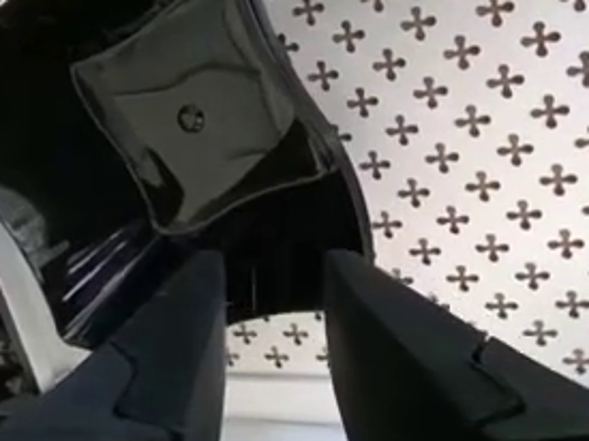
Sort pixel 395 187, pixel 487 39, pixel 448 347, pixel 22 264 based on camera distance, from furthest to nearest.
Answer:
pixel 22 264 → pixel 395 187 → pixel 487 39 → pixel 448 347

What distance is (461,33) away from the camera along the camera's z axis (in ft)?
0.505

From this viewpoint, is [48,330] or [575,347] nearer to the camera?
[575,347]

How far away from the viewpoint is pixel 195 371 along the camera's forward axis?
0.070 m

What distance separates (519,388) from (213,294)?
0.038m

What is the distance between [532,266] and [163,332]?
0.119 m

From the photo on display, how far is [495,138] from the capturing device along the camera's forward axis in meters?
0.162

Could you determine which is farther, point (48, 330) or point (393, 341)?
point (48, 330)

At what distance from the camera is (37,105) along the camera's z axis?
0.166m

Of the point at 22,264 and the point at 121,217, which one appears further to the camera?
the point at 22,264

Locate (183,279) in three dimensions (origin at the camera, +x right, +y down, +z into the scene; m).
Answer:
(-0.015, 0.008, 0.092)

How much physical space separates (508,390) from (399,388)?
15mm

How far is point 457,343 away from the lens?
0.259 feet

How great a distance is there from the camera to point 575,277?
17.0 centimetres

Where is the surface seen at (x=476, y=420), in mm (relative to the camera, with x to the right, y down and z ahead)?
(16, 17, 64)

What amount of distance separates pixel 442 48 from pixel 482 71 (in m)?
0.010

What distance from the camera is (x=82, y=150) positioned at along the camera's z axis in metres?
0.172

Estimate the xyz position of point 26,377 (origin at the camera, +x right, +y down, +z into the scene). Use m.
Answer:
(-0.089, 0.052, 0.227)

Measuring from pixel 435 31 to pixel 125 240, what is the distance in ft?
0.301

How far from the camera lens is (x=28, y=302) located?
216 millimetres

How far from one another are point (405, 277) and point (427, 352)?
10.9 cm

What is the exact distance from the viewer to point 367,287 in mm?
94

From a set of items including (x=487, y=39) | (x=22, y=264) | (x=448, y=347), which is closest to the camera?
(x=448, y=347)
